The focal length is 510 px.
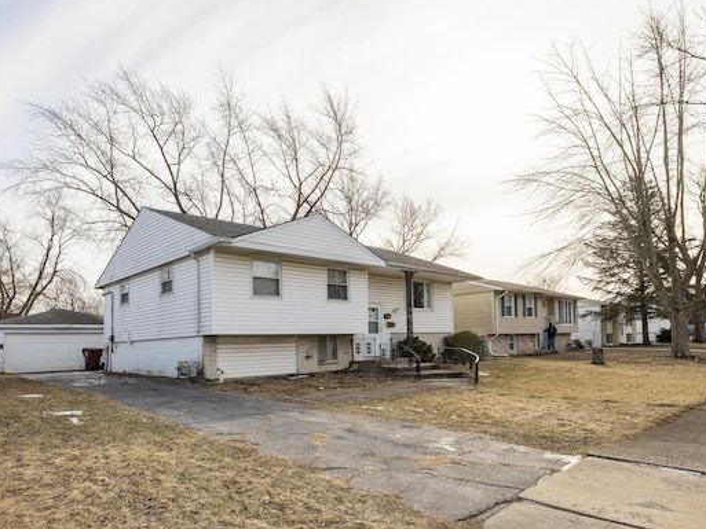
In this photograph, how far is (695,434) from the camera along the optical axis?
7.70 metres

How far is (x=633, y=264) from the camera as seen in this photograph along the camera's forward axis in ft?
123

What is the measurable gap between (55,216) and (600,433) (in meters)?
38.6

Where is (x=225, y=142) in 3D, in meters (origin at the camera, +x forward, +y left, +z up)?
(31.40, 7.96, 7.58)

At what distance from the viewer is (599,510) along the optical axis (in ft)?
14.3

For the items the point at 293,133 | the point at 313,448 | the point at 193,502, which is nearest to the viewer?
the point at 193,502

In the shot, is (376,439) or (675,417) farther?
(675,417)

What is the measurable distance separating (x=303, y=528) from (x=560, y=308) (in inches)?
1439

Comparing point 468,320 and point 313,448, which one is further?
point 468,320

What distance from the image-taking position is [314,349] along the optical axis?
674 inches

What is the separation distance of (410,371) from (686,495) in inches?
461

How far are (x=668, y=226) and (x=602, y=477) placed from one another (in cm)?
2358

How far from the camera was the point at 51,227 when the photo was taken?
38.1 m

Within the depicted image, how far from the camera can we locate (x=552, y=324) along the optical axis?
34585 mm

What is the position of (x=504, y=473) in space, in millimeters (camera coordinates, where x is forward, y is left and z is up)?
(5468, -1602, -2225)

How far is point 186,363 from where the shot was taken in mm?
14782

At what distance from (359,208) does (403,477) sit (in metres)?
32.2

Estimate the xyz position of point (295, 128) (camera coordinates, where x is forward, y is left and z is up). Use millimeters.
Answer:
(31715, 3625, 8448)

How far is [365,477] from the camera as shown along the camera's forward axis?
16.9 feet

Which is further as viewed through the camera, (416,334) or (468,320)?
(468,320)

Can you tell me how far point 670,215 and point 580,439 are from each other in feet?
71.8

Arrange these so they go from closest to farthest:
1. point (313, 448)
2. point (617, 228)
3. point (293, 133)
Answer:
point (313, 448) → point (617, 228) → point (293, 133)

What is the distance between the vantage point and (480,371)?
1844 centimetres
